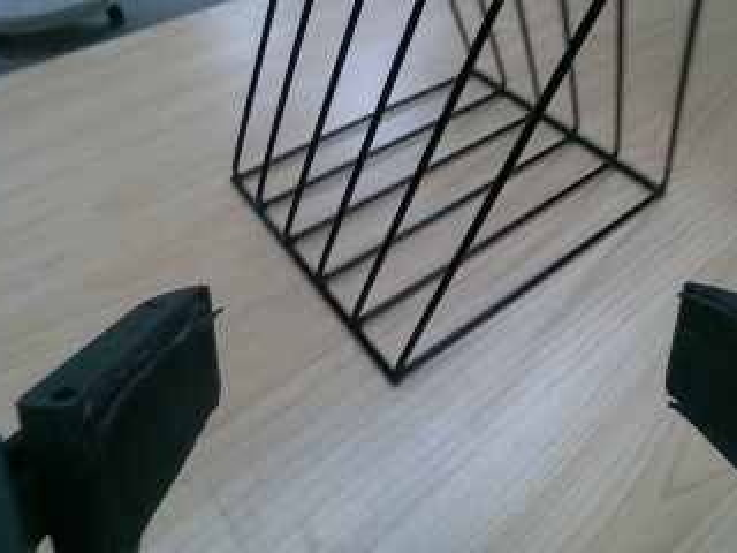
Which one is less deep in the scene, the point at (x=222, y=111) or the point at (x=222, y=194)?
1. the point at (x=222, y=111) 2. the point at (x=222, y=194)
2. the point at (x=222, y=194)

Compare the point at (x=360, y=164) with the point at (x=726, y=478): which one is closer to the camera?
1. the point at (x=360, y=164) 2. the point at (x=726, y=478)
2. the point at (x=726, y=478)

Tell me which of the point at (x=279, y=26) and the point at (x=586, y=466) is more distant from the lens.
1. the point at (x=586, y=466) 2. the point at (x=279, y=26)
2. the point at (x=279, y=26)

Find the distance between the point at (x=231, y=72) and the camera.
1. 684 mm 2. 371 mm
2. 371 mm

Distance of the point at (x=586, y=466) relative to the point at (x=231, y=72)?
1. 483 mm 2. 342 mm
2. 342 mm

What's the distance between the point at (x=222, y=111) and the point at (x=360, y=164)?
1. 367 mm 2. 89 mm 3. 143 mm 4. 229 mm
3. 143 mm

